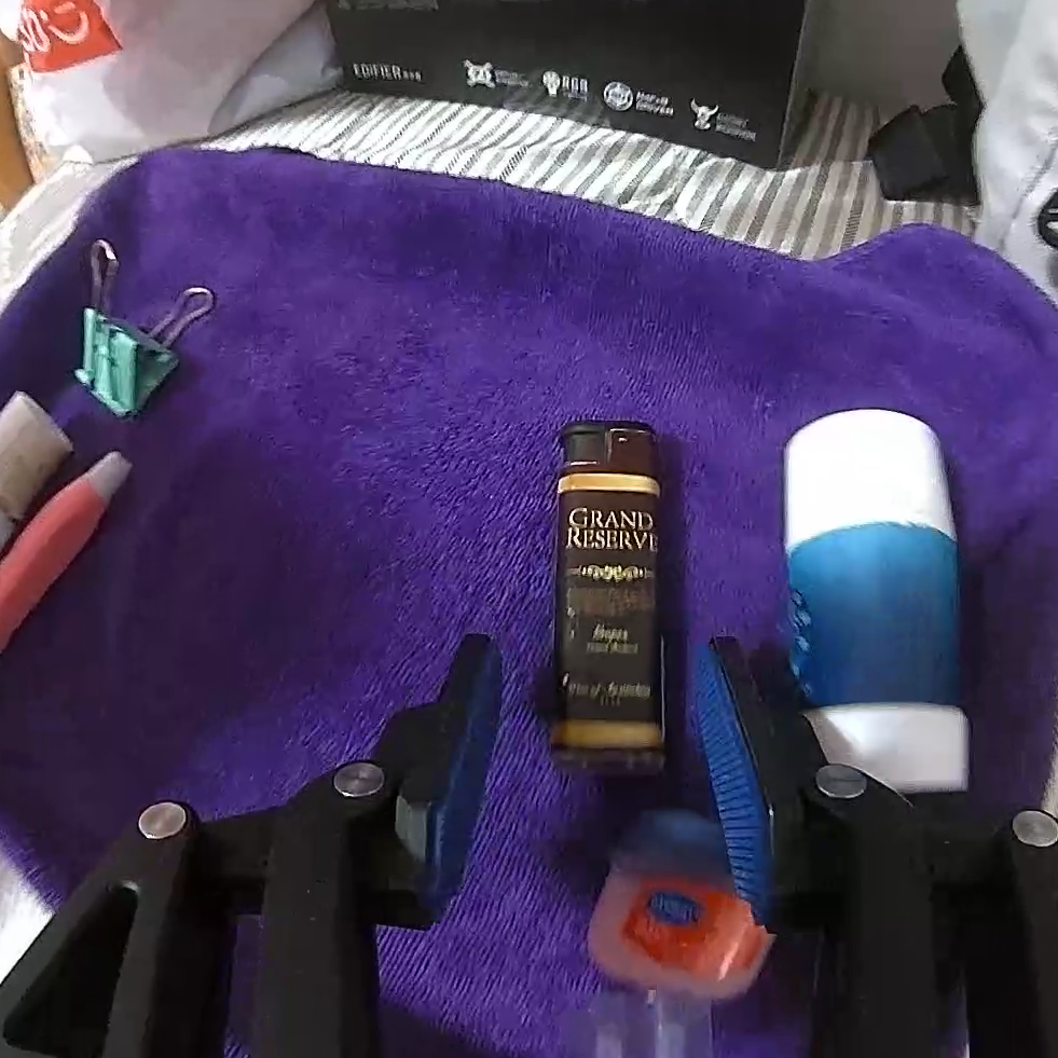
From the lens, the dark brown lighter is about 15 cm away.
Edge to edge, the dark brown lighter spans 2 cm.
